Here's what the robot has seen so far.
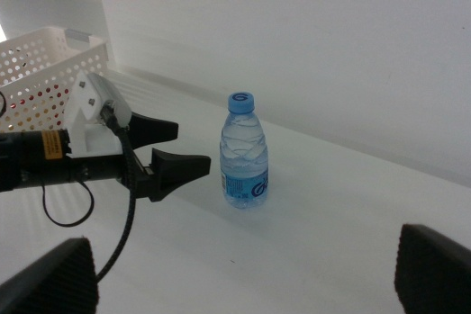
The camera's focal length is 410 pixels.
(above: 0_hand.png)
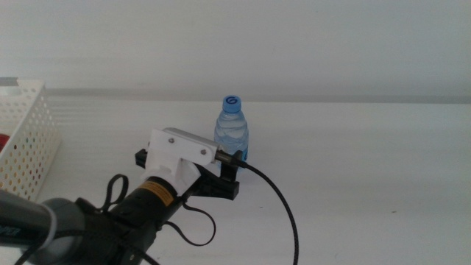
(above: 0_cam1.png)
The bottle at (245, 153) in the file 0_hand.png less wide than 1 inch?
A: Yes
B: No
B
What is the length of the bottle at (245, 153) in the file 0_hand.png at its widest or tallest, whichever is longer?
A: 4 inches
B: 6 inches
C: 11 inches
B
